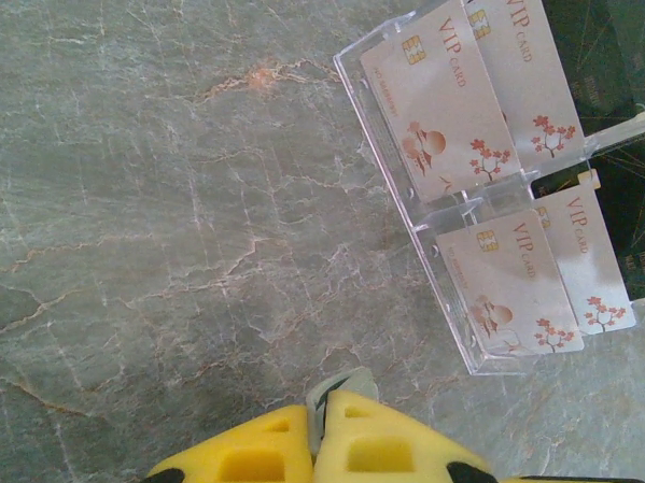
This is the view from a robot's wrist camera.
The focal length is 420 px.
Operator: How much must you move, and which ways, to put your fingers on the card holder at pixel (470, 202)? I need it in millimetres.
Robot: The fingertips need to go 82 mm right, 0 mm up and 150 mm forward.
